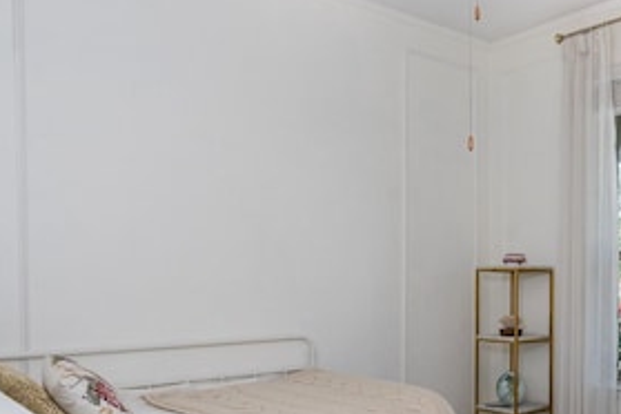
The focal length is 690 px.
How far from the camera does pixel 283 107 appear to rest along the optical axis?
3.78 m

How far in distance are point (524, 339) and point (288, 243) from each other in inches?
57.4

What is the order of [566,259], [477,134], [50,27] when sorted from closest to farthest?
[50,27], [566,259], [477,134]

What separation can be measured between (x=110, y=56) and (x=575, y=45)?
244cm

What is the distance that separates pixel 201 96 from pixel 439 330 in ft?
6.26

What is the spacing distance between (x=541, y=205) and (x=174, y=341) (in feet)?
7.41

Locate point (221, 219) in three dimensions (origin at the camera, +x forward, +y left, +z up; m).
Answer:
(3.53, 0.40, -0.07)

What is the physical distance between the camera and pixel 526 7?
12.9ft

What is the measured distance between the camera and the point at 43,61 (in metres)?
3.17

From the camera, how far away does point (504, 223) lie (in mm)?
4345

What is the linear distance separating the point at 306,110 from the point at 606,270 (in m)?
1.85

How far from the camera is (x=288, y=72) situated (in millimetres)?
3810

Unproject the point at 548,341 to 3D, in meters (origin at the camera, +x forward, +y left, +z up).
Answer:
(3.92, -1.42, -0.80)

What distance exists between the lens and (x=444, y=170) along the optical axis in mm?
4303

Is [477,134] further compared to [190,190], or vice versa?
[477,134]

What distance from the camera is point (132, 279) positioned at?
326cm

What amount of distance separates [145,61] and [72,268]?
38.3 inches

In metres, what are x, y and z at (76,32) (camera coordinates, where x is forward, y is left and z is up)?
(3.25, 0.92, 0.70)

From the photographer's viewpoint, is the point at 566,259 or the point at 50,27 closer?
the point at 50,27

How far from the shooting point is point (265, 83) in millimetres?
3732

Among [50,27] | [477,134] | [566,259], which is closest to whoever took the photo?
[50,27]

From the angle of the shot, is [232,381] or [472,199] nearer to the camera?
[232,381]

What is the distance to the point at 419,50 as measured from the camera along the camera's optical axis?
427cm
